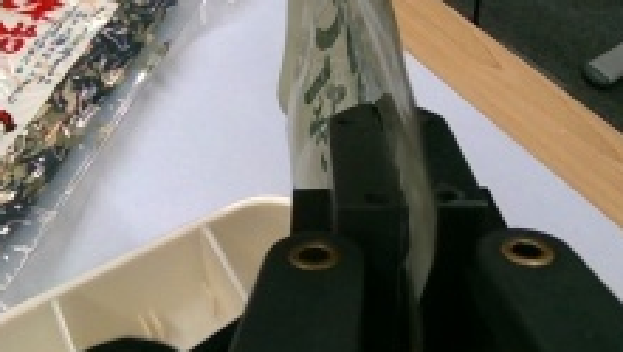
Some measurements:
The range from the camera to the spot at pixel (x=514, y=15) is 145.9 centimeters.
Measured point to point, the spot at pixel (x=125, y=9) and the spot at pixel (x=272, y=178) are 13.0 centimeters apart.
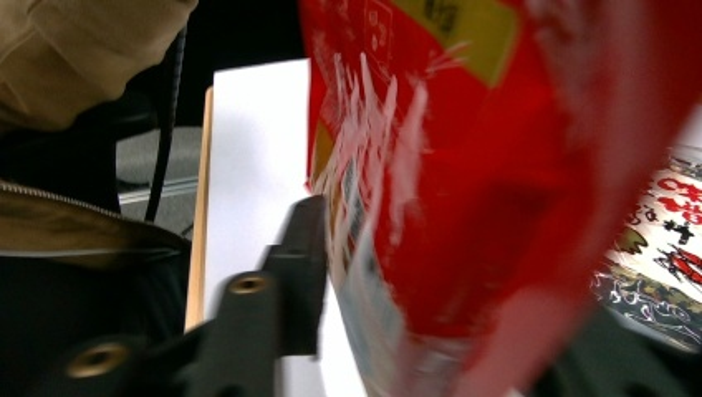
The range from the camera to the spot at pixel (x=275, y=192) is 30.0 centimeters.
Measured point to point, the spot at pixel (x=98, y=240) and the spot at pixel (x=611, y=300) are 35.5 centimeters apart.
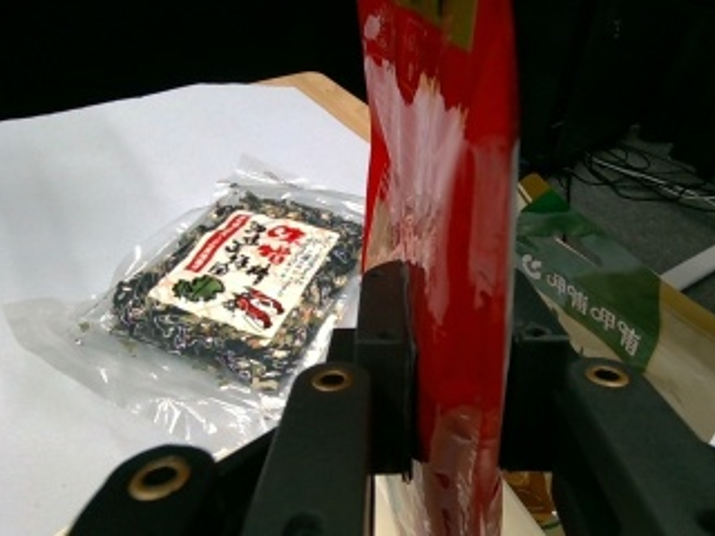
The range from the camera to the spot at pixel (x=358, y=126) is 60.4 centimeters.
Measured point to point, the spot at pixel (x=229, y=121) and the spot at pixel (x=541, y=202) are 48.0 centimeters apart.
